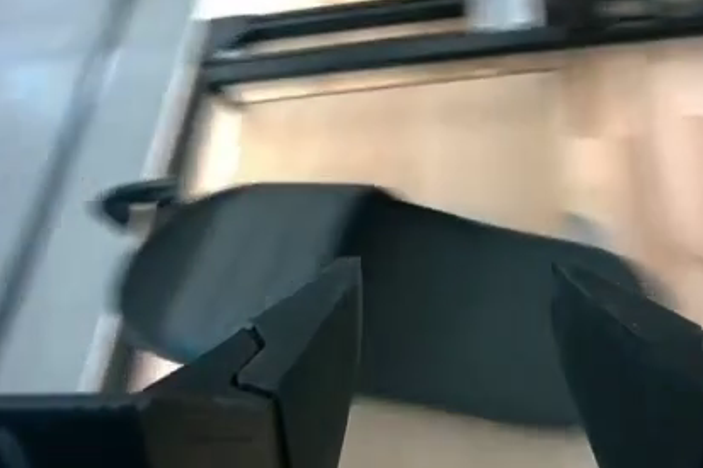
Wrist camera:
Looking at the image, does the black slide at pixel (460,281) sit to the right of the end effector? True or false?
=> True.
How far must the end effector move forward until its tips are level with the black slide at pixel (460,281)?
=> ~13.6 centimeters.
